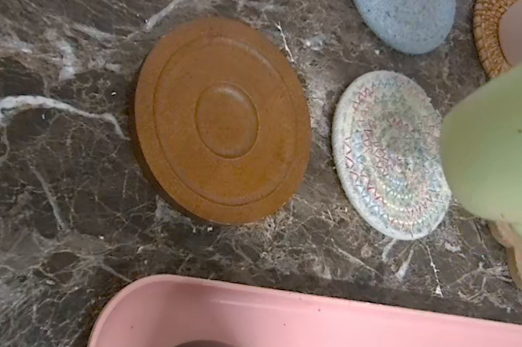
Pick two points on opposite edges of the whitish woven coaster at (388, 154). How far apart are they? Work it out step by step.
True size ≈ 10.5 cm
Edge pixels: (377, 71), (400, 240)
Apparent size = √((400 - 377)² + (240 - 71)²) = 171 px
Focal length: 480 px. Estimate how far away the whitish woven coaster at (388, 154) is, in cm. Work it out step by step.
Distance from the camera = focal length · true size / apparent size = 480 · 10.5 / 171 = 29.5 cm
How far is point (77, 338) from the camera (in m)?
0.22
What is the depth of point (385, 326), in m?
0.29
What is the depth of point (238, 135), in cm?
26.9
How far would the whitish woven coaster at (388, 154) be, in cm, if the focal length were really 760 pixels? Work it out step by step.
Distance from the camera = focal length · true size / apparent size = 760 · 10.5 / 171 = 46.7 cm
